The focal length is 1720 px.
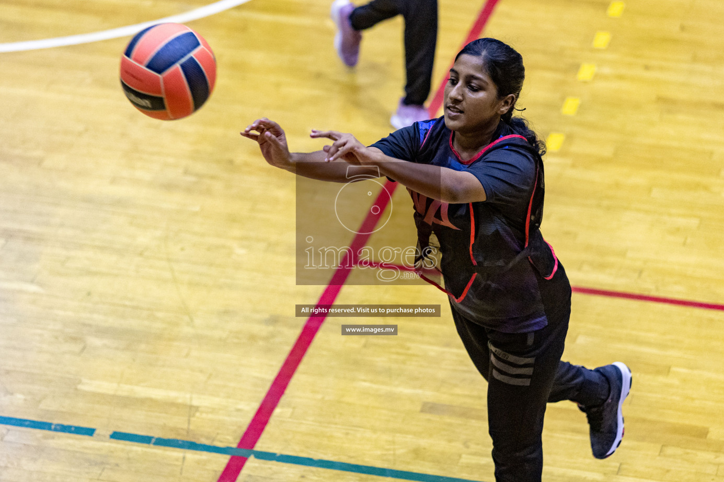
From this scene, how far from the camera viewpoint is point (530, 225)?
539cm

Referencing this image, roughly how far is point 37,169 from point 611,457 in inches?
174

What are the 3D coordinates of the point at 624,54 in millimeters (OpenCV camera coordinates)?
(1860, -1322, 12179)

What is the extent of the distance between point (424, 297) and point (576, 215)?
123 cm

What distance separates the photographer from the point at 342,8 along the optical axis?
1162 cm

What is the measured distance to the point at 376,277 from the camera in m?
9.16

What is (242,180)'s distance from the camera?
33.3 ft

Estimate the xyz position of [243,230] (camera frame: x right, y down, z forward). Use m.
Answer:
(-0.65, -0.06, 9.44)

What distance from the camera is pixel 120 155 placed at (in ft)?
34.2

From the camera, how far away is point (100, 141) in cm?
1063

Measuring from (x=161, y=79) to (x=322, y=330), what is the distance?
206cm

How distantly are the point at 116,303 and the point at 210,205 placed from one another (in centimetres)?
136

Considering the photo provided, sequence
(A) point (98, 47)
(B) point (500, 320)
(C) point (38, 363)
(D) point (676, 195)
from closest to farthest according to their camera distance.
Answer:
(B) point (500, 320) → (C) point (38, 363) → (D) point (676, 195) → (A) point (98, 47)

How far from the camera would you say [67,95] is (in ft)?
37.3

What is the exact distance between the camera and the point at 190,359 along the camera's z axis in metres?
7.99

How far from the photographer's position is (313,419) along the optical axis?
24.5 ft

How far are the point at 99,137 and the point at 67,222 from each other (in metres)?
1.32

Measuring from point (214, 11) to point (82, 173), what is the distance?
3.38 metres

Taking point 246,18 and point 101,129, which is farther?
point 246,18

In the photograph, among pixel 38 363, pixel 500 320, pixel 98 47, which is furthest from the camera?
pixel 98 47

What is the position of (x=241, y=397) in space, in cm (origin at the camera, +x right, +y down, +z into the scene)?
(-53, 70, 764)

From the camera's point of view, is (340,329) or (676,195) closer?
(340,329)

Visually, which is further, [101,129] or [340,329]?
[101,129]
